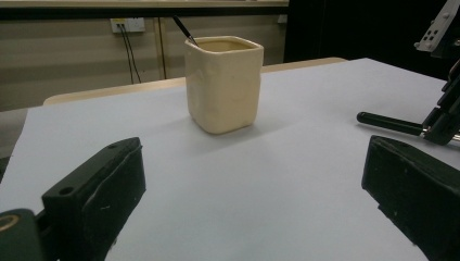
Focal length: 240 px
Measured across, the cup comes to 94 millimetres.
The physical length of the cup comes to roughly 135 millimetres.
